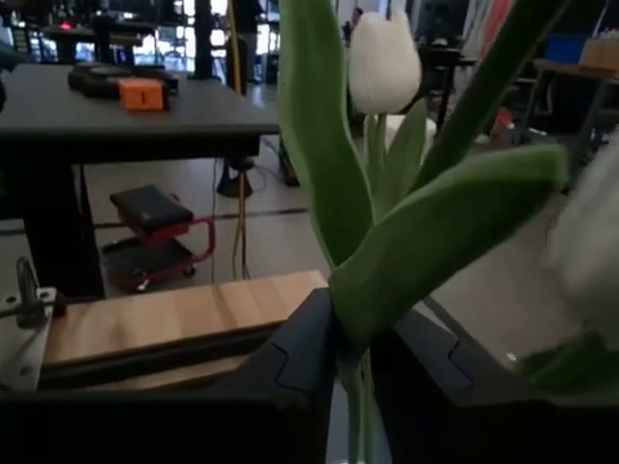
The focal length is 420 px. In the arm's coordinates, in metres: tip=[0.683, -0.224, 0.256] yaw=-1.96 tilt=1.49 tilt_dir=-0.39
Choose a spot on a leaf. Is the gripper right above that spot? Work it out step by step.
Leaf: at (462, 213)
Where the gripper would land: (352, 305)
Error right in the image: about 0.010 m
Error up in the image: about -0.033 m (measured in the arm's xy plane; from this camera angle, the point appears above the landing spot)
Image right, in the arm's axes = (cos(yaw), sin(yaw)) = (cos(-1.96), sin(-1.96)) = (-0.379, -0.925)
Image up, in the arm's axes = (-sin(yaw), cos(yaw)) = (0.925, -0.379)
Move = error right * image right + error up * image up = 0.010 * (-0.379, -0.925) + (-0.033) * (0.925, -0.379) = (-0.034, 0.003) m
Goal = tip + move = (0.683, -0.224) + (-0.034, 0.003) = (0.649, -0.221) m
Length of the move = sqrt((-0.034)^2 + 0.003^2) = 0.034 m
Lined up (within 0.02 m)? 0.034 >= 0.02, so no
